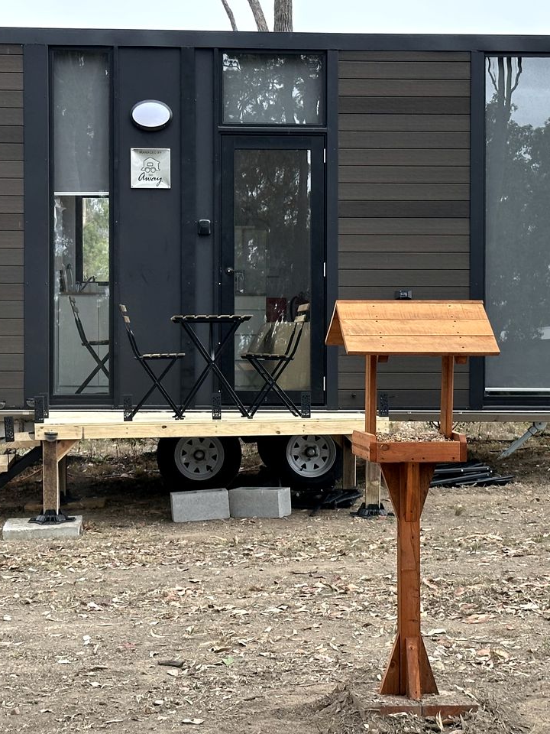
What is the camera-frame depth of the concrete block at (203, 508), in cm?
653.5
